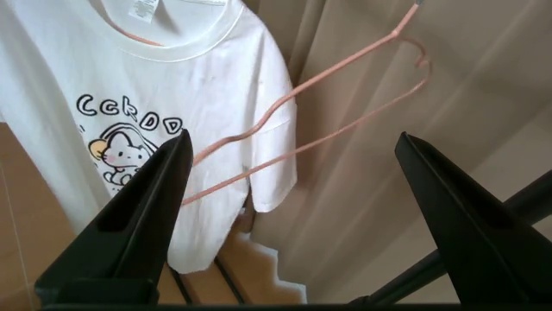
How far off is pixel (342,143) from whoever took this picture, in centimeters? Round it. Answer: 65 cm
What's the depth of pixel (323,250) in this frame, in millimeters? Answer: 966 mm
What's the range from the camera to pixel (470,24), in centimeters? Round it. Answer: 40 cm
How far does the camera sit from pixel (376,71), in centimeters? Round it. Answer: 54 cm
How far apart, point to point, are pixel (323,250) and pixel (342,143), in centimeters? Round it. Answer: 48 cm
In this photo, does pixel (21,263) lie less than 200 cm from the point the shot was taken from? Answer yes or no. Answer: yes
